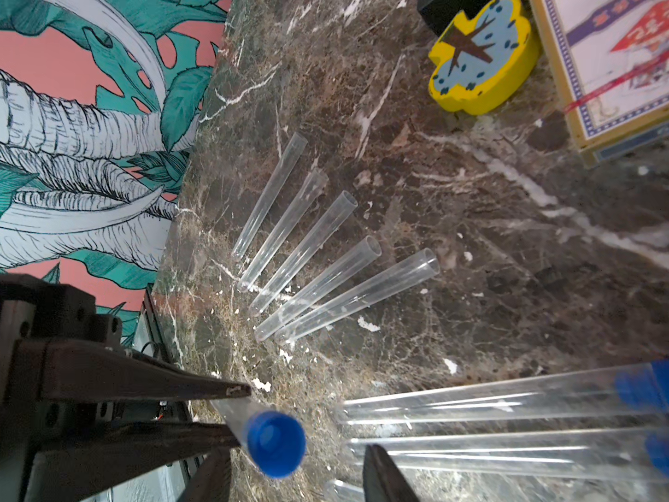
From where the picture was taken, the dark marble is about 5 inches away.
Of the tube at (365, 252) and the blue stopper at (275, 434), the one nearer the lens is the blue stopper.
